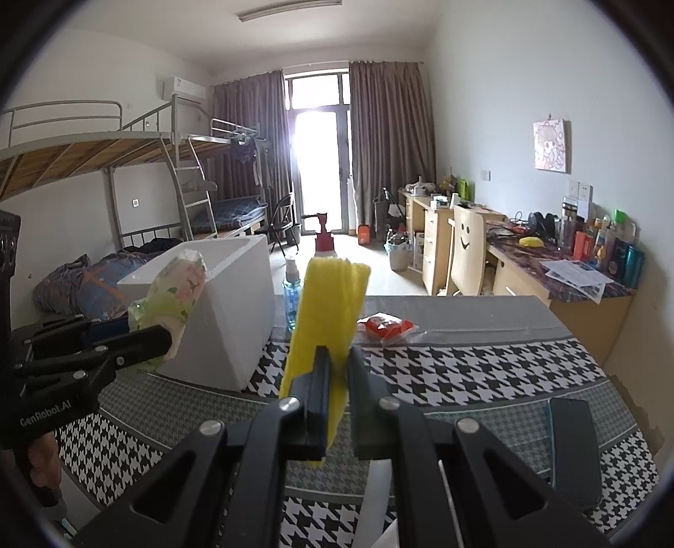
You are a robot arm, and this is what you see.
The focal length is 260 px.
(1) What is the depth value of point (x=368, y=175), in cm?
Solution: 338.4 cm.
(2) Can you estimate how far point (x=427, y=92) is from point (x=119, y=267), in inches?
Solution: 159.8 in.
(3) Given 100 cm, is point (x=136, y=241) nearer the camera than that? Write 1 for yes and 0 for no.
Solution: 0
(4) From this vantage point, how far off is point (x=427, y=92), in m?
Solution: 2.764 m.
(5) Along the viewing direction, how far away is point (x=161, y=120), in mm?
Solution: 2096 mm.
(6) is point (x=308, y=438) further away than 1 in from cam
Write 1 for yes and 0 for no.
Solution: 1
